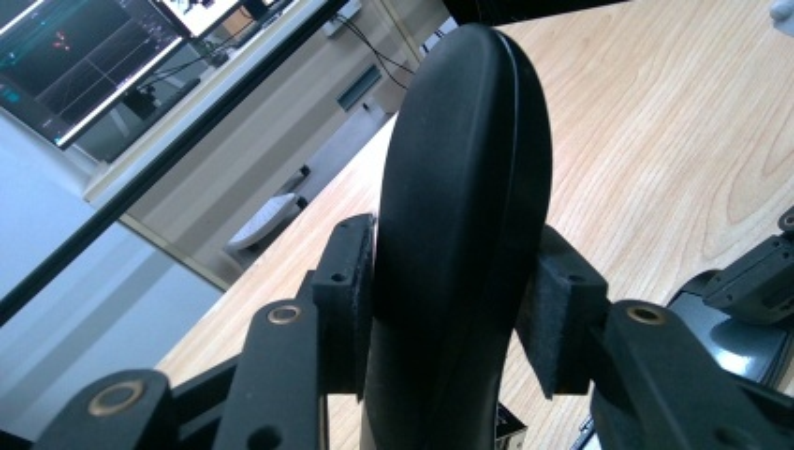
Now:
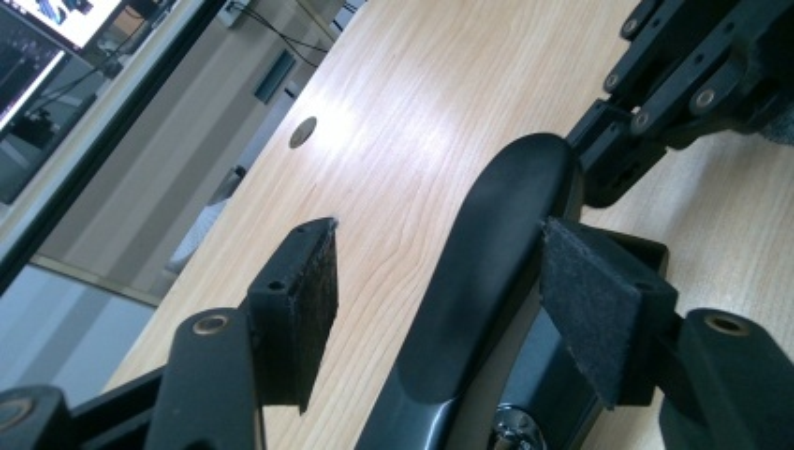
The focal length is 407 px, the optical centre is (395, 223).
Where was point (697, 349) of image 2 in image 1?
on the gripper
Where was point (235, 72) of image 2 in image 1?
[325, 78]
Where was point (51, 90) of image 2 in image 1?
[162, 70]
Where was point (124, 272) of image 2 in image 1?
[189, 243]
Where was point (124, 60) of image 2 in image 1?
[231, 52]
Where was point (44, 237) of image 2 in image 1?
[137, 196]
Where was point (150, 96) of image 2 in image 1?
[252, 87]
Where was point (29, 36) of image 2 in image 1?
[157, 21]
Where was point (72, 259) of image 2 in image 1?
[149, 222]
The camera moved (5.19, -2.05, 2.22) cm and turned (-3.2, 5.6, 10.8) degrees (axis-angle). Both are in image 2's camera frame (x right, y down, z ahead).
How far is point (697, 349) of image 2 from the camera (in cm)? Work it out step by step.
Match in image 1: it moves with the camera, so can't triangulate
Depth by eye ≈ 5.7 cm
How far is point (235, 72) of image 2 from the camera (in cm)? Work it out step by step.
Match in image 1: (325, 78)
Lens distortion: small
With the camera's turn undone = (325, 78) rotated by (3.2, -5.6, -10.8) degrees = (252, 68)
Parallax in x = 252 - 235 = 17 px
Pixels from centre = 252 - 395 = -143 px
Depth = (focal length · move right - pixels from centre · move ahead) / parallax = (407 · 5.19 - (-143) · 2.22) / 17 = (2112.33 - (-317.46)) / 17 = 2429.79 / 17 = 142.9 cm
